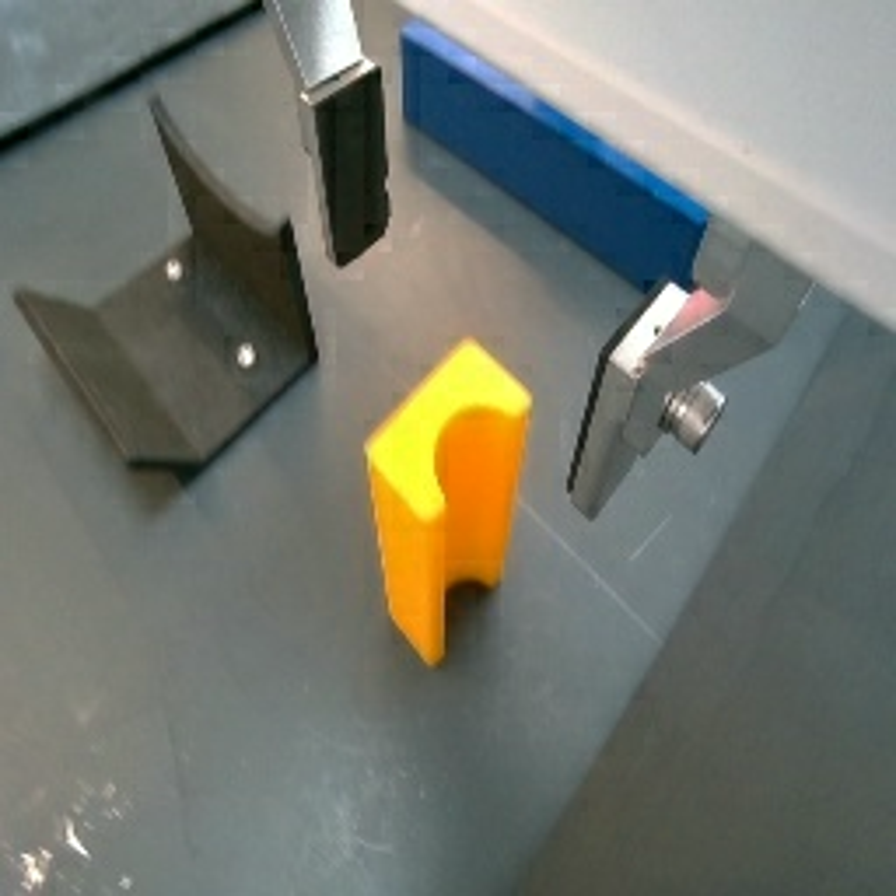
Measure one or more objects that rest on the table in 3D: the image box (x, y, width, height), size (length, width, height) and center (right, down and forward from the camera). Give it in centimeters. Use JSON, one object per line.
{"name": "yellow plastic block", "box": [364, 340, 168, 325], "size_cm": [4.9, 3.0, 10.0], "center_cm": [0.0, 2.4, 20.9]}
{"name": "black metal bracket", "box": [18, 98, 300, 371], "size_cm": [11.7, 10.3, 6.0], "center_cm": [-15.0, -5.4, 28.5]}

